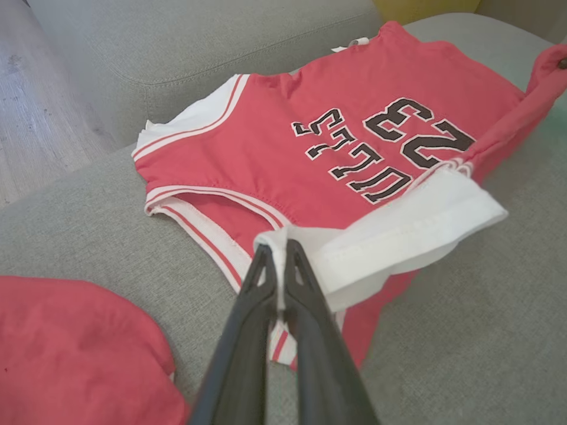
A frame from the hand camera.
Operator: How far away from the viewer does the point at <385, 376> sit? Answer in centimetres.
Robot: Around 17.2cm.
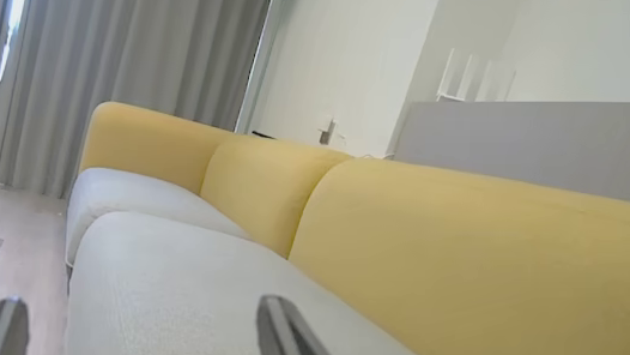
Operator: How far away from the viewer does the point at <303, 200> sit? Answer in centimetres.
Robot: Around 183.2cm.
